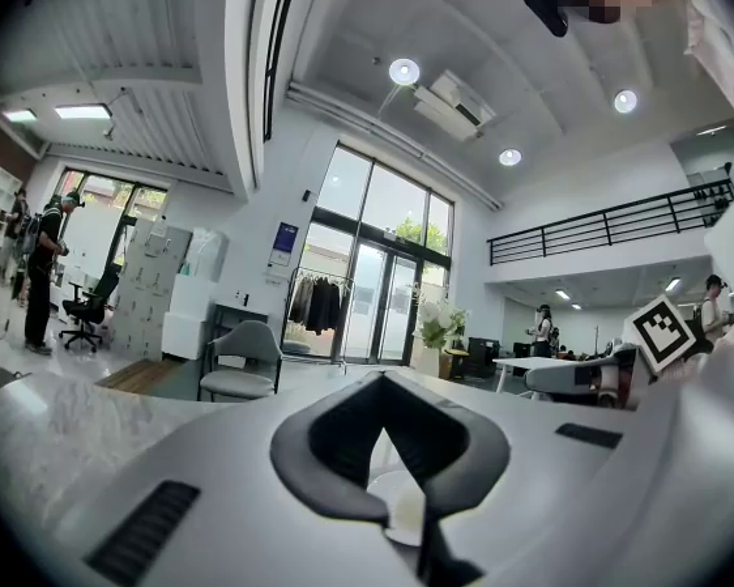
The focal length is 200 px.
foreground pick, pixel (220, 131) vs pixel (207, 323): Pixel (220, 131)
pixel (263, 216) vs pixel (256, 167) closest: Pixel (256, 167)
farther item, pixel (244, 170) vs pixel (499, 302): Pixel (499, 302)
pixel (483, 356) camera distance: 372 centimetres
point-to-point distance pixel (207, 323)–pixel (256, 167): 217 centimetres
